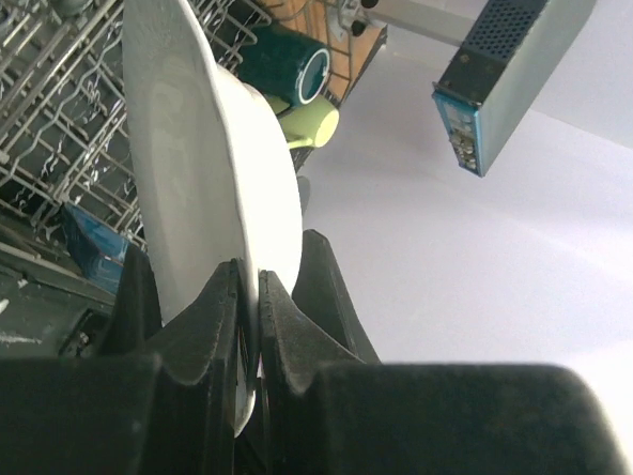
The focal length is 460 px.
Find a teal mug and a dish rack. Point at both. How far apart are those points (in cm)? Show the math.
Teal mug: pixel (284, 67), depth ≈ 54.3 cm
Dish rack: pixel (29, 106), depth ≈ 36.7 cm
Gap in the image plane ≈ 23.3 cm
Depth gap = 54.3 - 36.7 = 17.6 cm
Straight-line distance = sqrt(gap in the image plane^2 + depth gap^2) = sqrt(23.3^2 + 17.6^2) = 29.2 cm
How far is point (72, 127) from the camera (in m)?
0.42
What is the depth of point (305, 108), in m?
0.63
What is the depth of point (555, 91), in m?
0.86
